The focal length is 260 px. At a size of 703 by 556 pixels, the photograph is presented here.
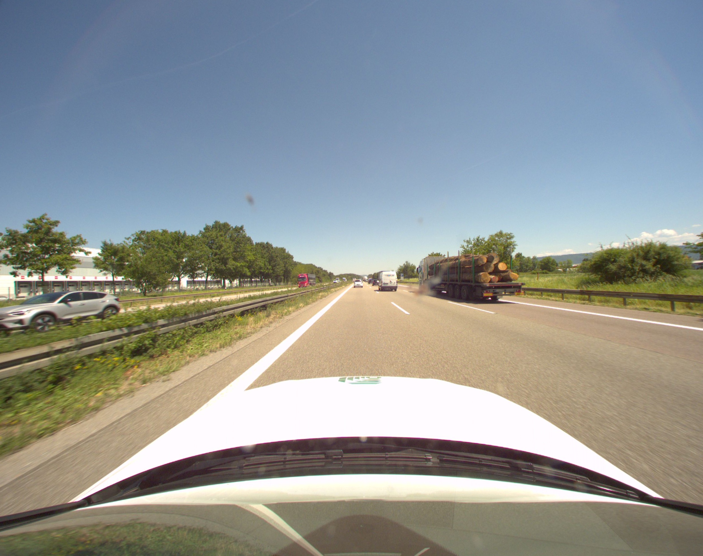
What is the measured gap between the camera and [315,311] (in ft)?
42.2

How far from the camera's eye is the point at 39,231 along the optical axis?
31425 millimetres

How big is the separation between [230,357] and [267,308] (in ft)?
23.3

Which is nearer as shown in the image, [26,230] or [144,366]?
[144,366]

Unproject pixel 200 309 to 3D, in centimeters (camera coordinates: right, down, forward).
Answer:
(-411, 87, 694)

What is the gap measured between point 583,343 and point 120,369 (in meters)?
9.21

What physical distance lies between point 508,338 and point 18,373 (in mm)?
8669

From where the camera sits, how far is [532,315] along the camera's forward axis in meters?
10.7

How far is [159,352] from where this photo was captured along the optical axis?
214 inches

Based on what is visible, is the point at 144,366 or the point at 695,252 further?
the point at 695,252

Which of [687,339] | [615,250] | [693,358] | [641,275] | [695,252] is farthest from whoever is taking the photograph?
[615,250]

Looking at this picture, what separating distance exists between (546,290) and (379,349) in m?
18.3

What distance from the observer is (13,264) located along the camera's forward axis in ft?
101

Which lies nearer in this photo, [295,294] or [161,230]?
[295,294]

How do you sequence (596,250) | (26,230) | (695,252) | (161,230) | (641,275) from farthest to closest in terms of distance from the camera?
(161,230)
(26,230)
(596,250)
(641,275)
(695,252)

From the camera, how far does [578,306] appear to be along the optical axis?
1350 centimetres

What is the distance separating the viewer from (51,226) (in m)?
32.1

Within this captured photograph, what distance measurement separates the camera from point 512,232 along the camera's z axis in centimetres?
3580

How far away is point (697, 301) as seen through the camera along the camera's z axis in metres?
10.2

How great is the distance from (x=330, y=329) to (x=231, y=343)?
2768 mm

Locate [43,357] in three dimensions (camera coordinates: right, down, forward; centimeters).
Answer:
(-424, 109, 357)

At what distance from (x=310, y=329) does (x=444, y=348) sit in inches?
164

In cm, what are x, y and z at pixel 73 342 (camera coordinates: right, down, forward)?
(-422, 97, 393)
